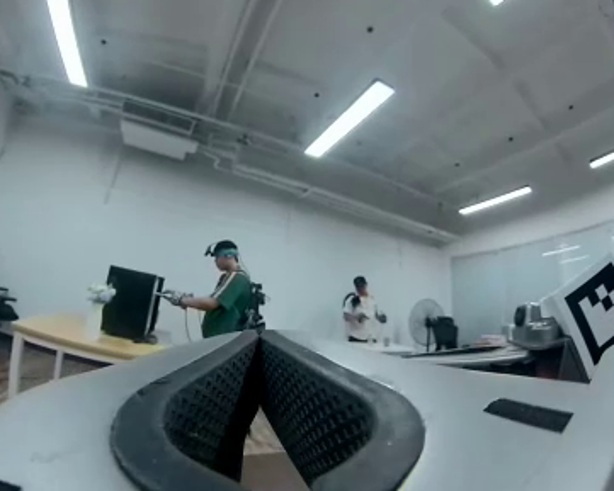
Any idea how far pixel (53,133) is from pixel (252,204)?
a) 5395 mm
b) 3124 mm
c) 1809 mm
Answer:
b
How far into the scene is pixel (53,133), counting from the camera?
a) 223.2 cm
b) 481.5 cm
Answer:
a
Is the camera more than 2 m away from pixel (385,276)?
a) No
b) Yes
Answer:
b
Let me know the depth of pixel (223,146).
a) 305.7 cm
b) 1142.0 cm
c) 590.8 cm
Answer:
a
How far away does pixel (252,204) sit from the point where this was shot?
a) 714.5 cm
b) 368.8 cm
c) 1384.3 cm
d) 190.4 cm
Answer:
b
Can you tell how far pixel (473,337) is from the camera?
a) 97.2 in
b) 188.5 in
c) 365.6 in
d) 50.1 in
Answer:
b
